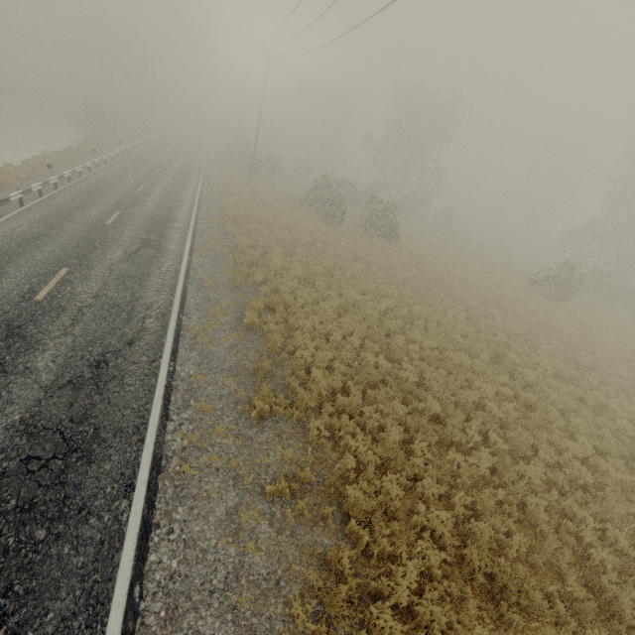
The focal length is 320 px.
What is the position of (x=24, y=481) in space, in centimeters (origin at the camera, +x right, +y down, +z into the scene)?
(-479, 268, 518)

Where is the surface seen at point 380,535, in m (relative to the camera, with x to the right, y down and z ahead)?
(1.19, 4.13, 6.02)

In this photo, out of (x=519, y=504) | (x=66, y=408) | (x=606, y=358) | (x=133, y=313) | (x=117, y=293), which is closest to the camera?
(x=66, y=408)

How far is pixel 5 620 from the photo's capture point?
3.89 metres

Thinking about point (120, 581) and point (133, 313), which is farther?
point (133, 313)

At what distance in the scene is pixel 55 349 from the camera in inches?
304

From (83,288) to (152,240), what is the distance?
17.4ft

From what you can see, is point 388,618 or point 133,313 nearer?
point 388,618

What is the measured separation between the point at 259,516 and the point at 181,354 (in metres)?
4.92

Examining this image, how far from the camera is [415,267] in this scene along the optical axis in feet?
66.2

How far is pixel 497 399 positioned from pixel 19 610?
11653mm

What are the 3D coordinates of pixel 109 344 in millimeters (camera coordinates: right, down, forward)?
(-5457, 716, 8336)

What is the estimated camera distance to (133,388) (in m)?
7.36

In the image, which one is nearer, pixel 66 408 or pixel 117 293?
pixel 66 408

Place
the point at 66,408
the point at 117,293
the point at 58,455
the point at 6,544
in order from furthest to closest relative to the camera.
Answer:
the point at 117,293
the point at 66,408
the point at 58,455
the point at 6,544

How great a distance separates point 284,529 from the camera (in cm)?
571

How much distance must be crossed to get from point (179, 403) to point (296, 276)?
9074 mm

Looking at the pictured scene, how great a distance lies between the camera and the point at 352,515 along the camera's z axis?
612cm

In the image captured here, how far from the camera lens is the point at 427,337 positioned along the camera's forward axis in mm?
12969
